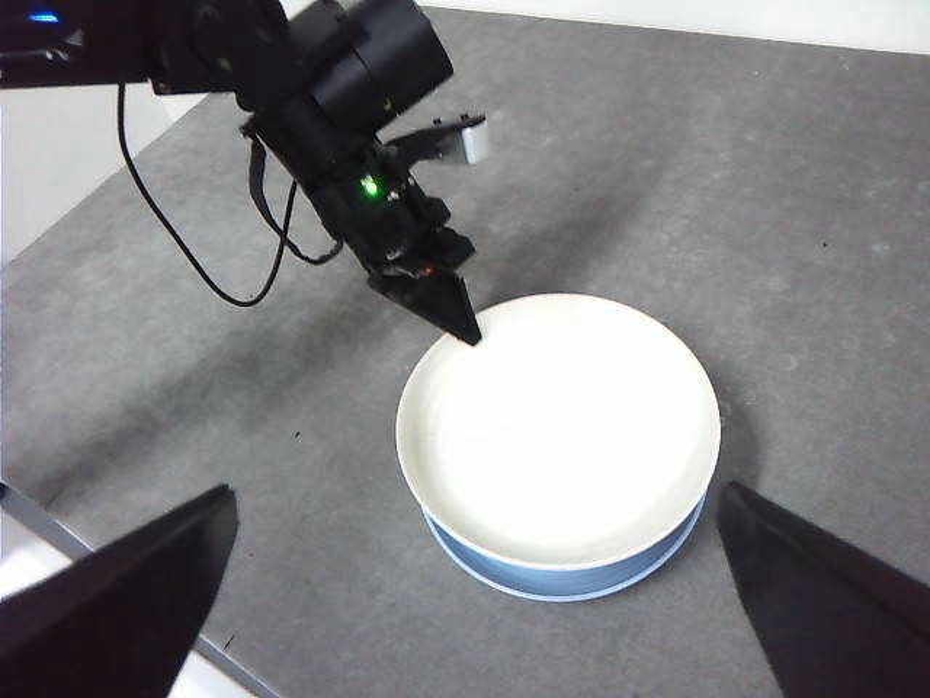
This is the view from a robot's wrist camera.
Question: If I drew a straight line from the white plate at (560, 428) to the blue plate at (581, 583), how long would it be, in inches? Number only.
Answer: 3.8

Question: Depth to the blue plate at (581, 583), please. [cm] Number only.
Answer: 39.4

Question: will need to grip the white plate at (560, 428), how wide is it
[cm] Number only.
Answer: 19.3

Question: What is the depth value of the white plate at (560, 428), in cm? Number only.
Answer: 43.3

